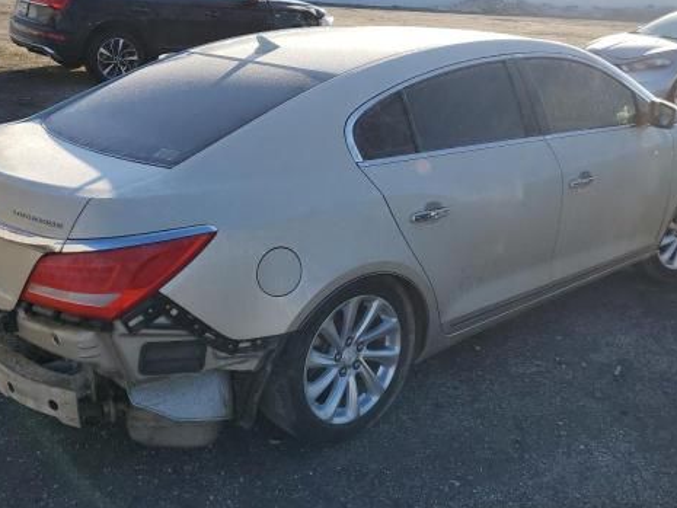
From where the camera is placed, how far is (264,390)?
298 cm

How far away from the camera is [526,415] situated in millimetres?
3623

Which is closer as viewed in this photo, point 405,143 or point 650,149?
point 405,143

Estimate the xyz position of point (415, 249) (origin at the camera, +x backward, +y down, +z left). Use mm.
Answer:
(-3248, -18, -320)

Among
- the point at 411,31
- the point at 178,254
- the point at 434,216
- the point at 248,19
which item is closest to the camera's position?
the point at 178,254

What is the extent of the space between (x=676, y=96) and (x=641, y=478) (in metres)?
8.67

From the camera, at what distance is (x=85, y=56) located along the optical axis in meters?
10.4

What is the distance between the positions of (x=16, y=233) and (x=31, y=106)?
23.9ft

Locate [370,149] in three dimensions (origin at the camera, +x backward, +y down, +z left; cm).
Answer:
(-319, -43, -13)

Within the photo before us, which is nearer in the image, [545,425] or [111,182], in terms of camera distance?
[111,182]

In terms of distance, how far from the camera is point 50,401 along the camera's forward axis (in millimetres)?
2725

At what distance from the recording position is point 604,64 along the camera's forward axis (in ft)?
14.5

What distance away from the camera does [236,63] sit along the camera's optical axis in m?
3.61

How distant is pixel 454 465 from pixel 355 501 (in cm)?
48

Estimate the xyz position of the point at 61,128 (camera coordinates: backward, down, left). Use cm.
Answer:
(-334, -54, 119)

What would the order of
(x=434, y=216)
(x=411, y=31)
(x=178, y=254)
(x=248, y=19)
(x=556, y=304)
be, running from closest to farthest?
(x=178, y=254)
(x=434, y=216)
(x=411, y=31)
(x=556, y=304)
(x=248, y=19)

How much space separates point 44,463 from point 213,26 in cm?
910

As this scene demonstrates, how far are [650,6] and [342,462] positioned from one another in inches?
1668

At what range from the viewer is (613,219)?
4.32 m

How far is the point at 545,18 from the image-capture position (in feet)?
114

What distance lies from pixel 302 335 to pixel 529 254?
1429mm

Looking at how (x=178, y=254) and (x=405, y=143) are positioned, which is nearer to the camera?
(x=178, y=254)

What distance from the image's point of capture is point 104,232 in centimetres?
253
